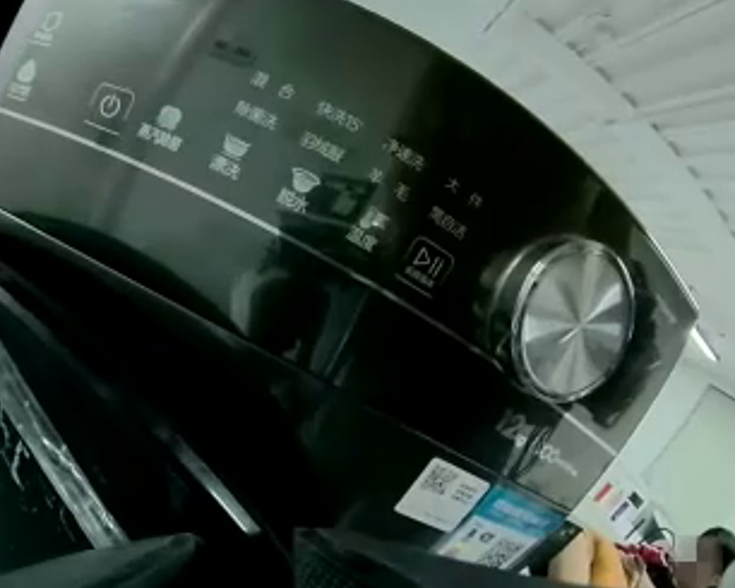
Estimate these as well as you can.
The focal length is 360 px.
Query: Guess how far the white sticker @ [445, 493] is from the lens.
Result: The camera is separated from the white sticker @ [445, 493] by 6.4in.
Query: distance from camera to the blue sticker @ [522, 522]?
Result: The picture puts the blue sticker @ [522, 522] at a depth of 7.1in.
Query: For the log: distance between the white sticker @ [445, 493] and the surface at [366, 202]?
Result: From the white sticker @ [445, 493] to the surface at [366, 202] it is 5.3in.
